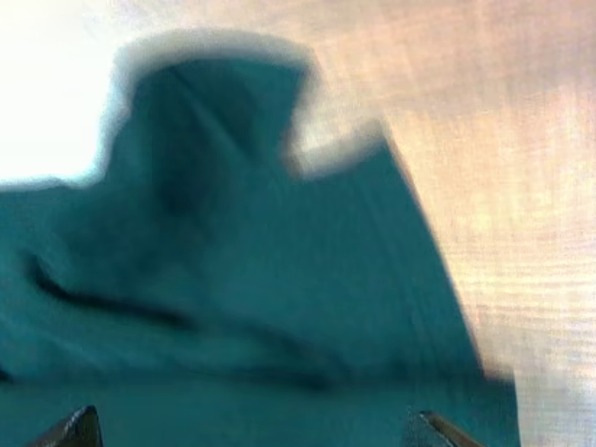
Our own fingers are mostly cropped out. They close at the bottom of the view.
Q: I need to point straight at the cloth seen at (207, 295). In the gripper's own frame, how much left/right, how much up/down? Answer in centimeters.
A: Left 2.6 cm, down 3.1 cm
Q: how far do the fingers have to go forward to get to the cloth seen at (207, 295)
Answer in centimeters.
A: 11.3 cm
